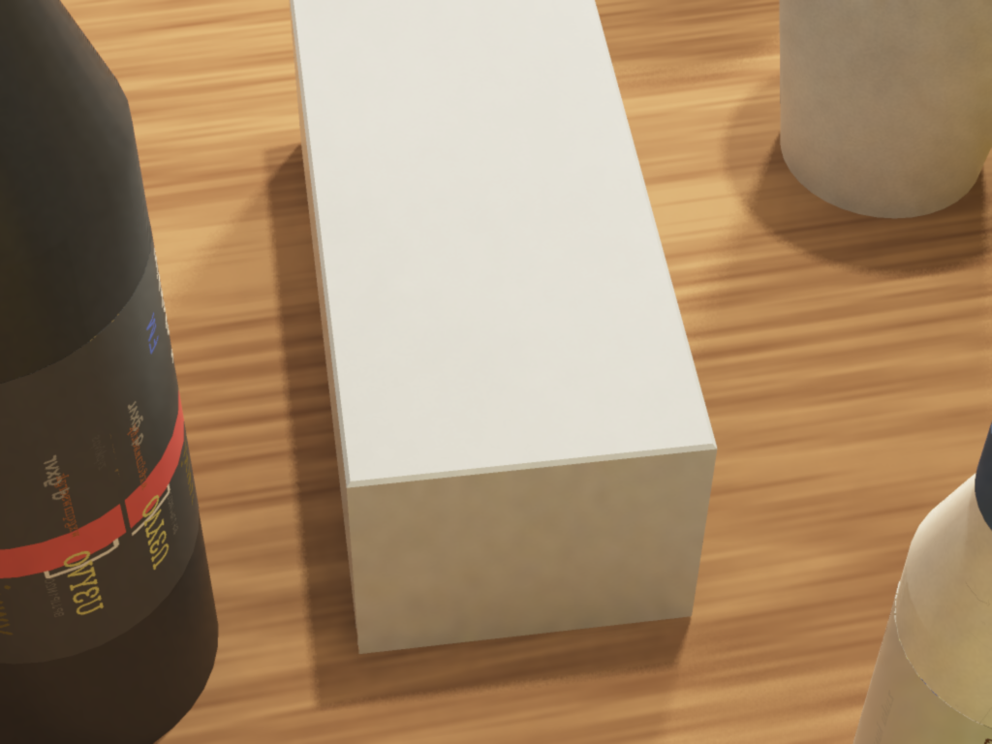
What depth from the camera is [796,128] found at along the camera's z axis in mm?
484

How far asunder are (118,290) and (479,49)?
0.16m

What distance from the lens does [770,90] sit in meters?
0.52

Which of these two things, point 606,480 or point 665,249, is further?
point 665,249

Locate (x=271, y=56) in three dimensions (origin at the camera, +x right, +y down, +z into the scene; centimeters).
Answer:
(-5.9, -8.4, 52.6)

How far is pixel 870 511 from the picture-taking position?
0.43 m

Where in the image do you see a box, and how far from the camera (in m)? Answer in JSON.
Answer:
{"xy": [495, 325], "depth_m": 0.387}

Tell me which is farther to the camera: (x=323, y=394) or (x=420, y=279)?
(x=323, y=394)

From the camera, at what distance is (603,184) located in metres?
0.41

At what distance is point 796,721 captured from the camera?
395 mm

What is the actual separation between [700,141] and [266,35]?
12.1cm

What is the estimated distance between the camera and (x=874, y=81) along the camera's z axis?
451 mm

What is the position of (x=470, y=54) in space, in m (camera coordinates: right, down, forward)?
(-0.006, -0.070, 0.440)

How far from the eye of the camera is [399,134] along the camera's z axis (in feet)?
1.39

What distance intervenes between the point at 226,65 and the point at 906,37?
18.3cm

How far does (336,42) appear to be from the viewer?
44.2cm

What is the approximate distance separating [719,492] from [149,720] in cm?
13.2
